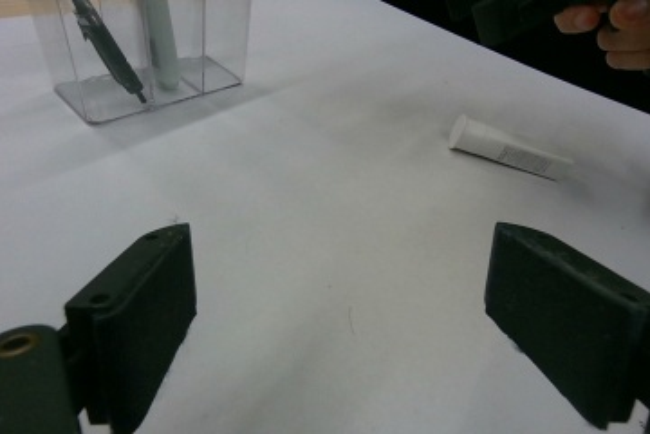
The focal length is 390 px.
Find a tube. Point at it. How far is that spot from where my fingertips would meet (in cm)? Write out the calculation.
Where the fingertips would meet: pixel (343, 243), depth ≈ 11.4 cm
Tube: pixel (506, 147), depth ≈ 29.4 cm
Forward = object depth - fingertip depth = 29.4 - 11.4 = 18.0 cm
Right of the fingertips ≈ 13.8 cm
Down from the fingertips ≈ -6.0 cm
Distance = sqrt(forward^2 + right^2 + down^2) = sqrt(18.0^2 + 13.8^2 + (-6.0)^2) = 23.5 cm
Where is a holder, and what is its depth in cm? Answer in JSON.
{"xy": [145, 62], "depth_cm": 24.5}
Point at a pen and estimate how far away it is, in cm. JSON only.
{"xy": [109, 46], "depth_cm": 22.3}
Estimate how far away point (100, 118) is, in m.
0.25
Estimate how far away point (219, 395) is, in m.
0.15
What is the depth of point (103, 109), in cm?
24.4
